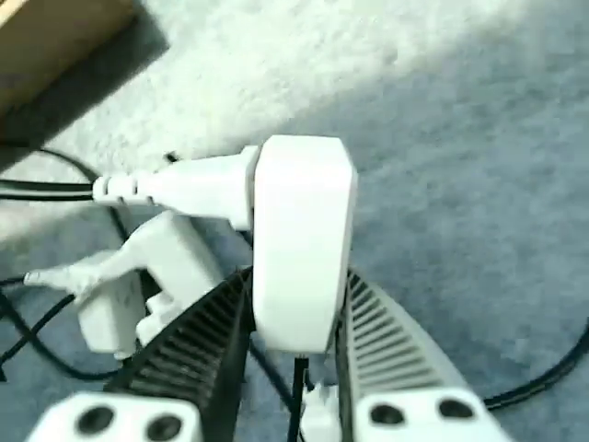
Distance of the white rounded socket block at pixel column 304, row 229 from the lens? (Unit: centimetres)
9.9
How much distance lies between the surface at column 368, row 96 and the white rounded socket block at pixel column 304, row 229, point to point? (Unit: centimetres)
8.5
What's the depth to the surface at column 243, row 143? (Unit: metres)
0.181
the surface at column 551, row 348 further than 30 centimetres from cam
no
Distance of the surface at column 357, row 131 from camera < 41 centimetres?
yes
